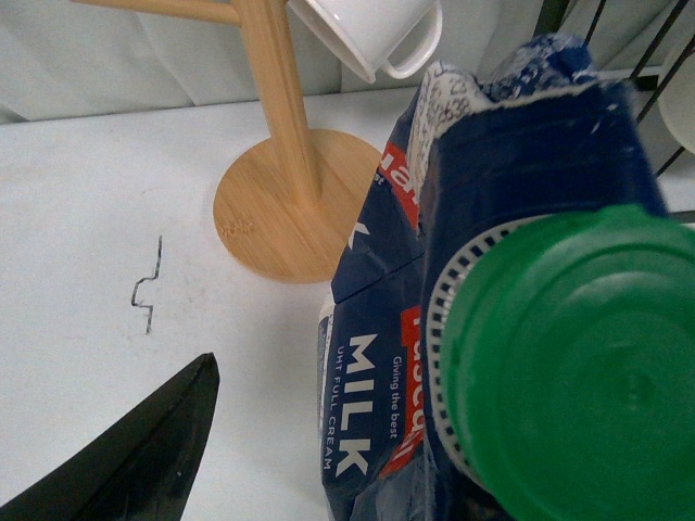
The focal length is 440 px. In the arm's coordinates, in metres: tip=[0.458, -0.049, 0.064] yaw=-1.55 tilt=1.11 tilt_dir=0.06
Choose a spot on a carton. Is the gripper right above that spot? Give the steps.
Carton: at (376, 380)
Spot straight below the gripper: (384, 379)
Gap right in the image ≈ -0.002 m
Gap up in the image ≈ 0.002 m
Image right, in the arm's axes = (cos(yaw), sin(yaw)) = (cos(-1.55), sin(-1.55)) = (0.021, -1.000)
Image up, in the arm's axes = (-sin(yaw), cos(yaw)) = (1.000, 0.021)
Move = gap right * image right + gap up * image up = -0.002 * (0.021, -1.000) + 0.002 * (1.000, 0.021) = (0.002, 0.002) m
Goal = tip + move = (0.458, -0.049) + (0.002, 0.002) = (0.460, -0.047) m
Length of the move = sqrt(0.002^2 + 0.002^2) = 0.003 m
Lined up (within 0.02 m)? 0.003 < 0.02, so yes
